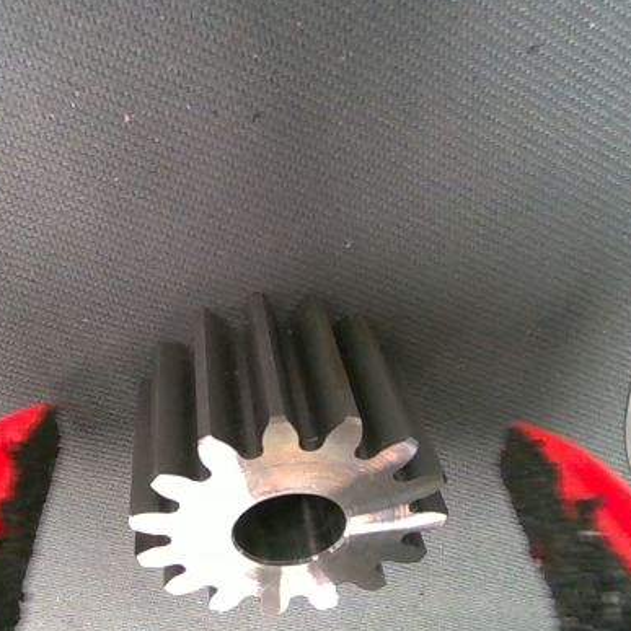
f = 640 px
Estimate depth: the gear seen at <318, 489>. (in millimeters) That's 76mm.
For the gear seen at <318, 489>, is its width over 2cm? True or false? True.
